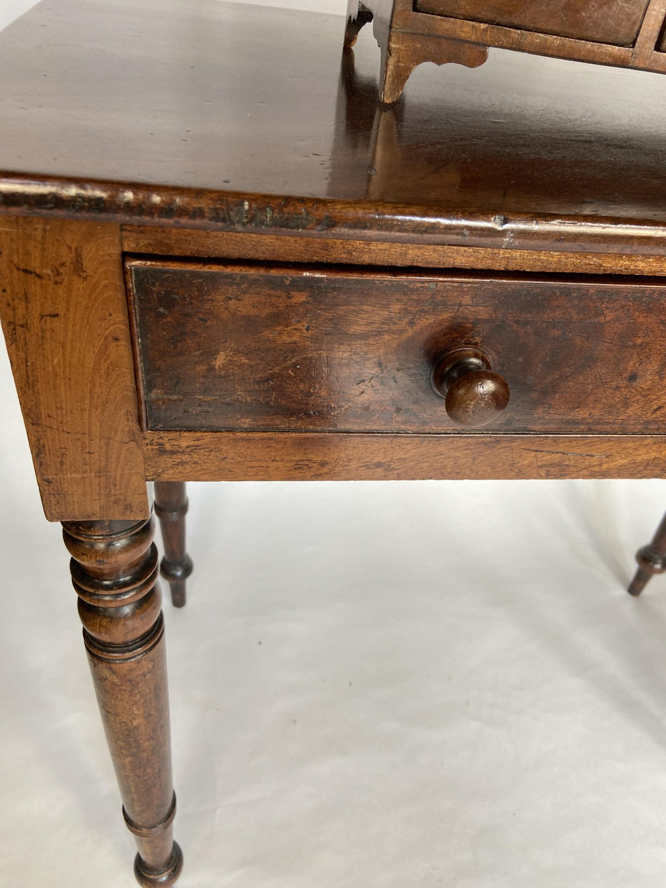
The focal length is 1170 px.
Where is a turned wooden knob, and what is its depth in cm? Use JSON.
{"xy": [470, 387], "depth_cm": 65.8}
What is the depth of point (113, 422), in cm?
68.6
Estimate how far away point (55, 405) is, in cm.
67.5
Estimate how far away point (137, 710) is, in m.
0.789
